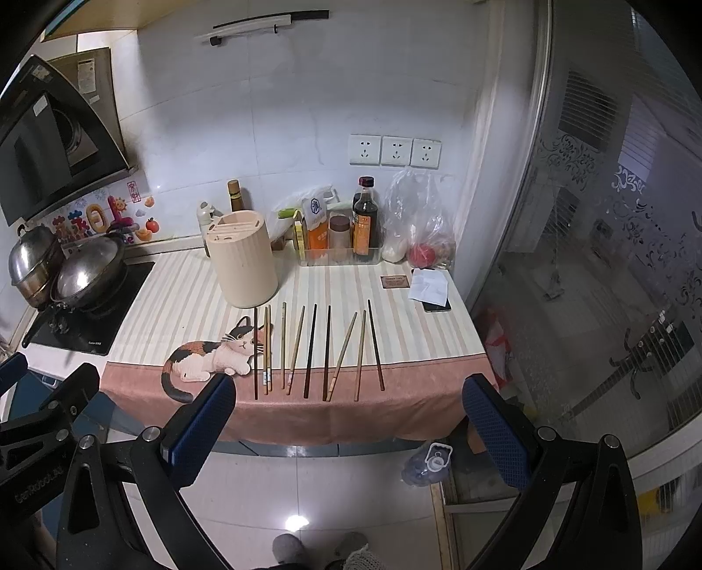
<question>Estimate how far pixel (x=281, y=462) lies from pixel (x=493, y=303) in the physical scene. [millimeters] A rough figure will do. Digits only.</question>
<answer>1090</answer>
<question>Estimate how far pixel (x=263, y=361) lies from pixel (x=212, y=223) in the physical scene. [millimeters] A rough figure will do. Digits only.</question>
<answer>341</answer>
<question>Estimate how far pixel (x=386, y=464) lies from pixel (x=259, y=368) in the physical scene. [millimeters] A rough figure will do. Digits only.</question>
<answer>858</answer>
